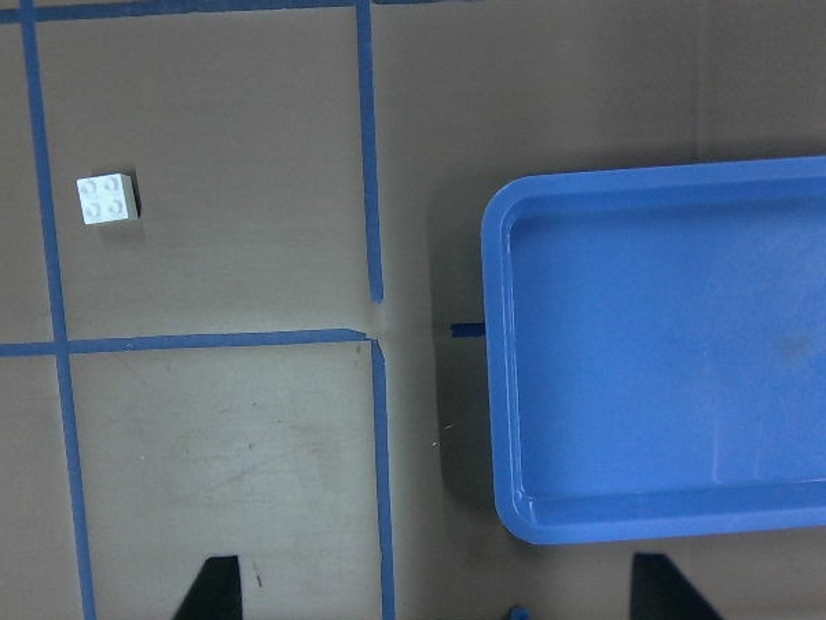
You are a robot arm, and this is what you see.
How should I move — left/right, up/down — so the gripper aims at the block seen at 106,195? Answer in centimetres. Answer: Translate 22 centimetres to the left and 12 centimetres up.
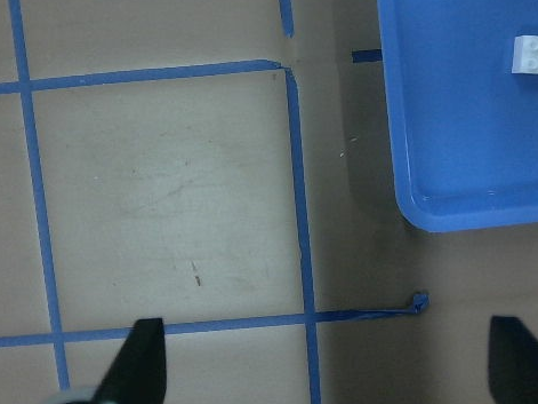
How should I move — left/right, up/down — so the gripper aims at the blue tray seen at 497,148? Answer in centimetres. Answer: Translate 18 centimetres to the right and 1 centimetre up.
